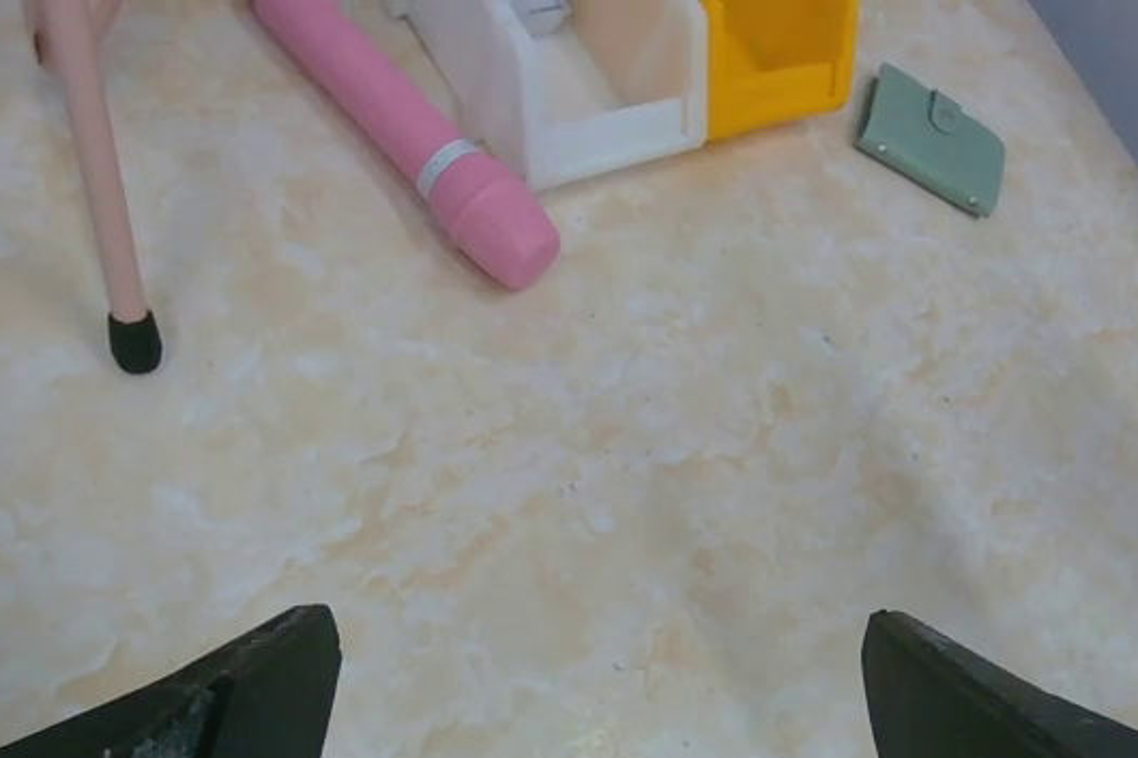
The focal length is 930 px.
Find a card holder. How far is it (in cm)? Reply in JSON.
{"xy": [932, 140], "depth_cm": 62.0}
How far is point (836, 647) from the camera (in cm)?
46.4
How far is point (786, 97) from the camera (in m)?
0.548
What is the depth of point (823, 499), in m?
0.495
